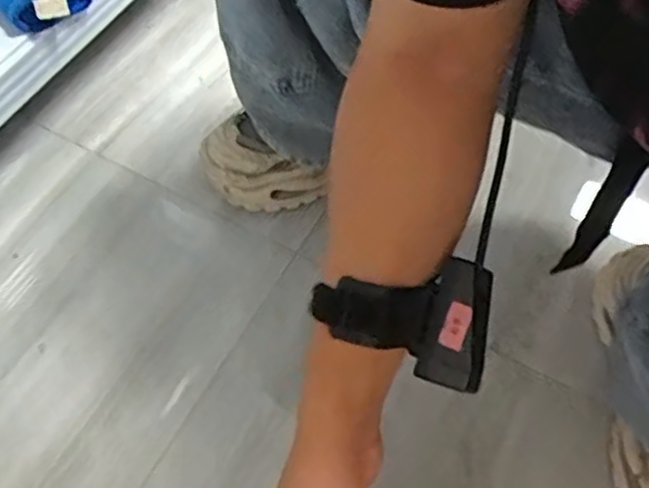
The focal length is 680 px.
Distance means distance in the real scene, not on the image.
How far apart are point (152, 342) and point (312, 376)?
0.940 ft

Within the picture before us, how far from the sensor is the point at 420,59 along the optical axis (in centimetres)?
35.0

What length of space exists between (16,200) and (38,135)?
85mm

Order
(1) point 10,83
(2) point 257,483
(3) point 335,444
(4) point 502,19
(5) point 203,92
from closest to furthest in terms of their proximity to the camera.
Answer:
(4) point 502,19 < (3) point 335,444 < (2) point 257,483 < (1) point 10,83 < (5) point 203,92

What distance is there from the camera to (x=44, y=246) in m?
0.68

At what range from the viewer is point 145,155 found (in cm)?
75.6

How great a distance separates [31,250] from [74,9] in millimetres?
246

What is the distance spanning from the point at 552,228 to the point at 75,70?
56.7 cm

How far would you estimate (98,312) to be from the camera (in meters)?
0.66

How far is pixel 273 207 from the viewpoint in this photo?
70.8 centimetres

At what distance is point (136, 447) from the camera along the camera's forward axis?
586mm

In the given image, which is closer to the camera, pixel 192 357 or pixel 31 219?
pixel 192 357

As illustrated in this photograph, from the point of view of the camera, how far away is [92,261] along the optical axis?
0.68 meters

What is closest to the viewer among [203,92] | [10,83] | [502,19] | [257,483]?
[502,19]

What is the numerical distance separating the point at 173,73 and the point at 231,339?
367 millimetres

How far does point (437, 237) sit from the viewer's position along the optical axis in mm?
389

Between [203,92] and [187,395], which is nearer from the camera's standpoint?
[187,395]

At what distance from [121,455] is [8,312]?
186 millimetres

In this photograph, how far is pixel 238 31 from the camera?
50.4 cm

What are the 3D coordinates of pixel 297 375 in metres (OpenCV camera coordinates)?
(-0.025, 0.117, 0.618)

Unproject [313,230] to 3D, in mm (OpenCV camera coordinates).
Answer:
(-12, -14, 702)

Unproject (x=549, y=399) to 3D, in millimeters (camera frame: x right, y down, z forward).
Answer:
(199, 137, 630)

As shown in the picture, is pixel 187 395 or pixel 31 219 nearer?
pixel 187 395
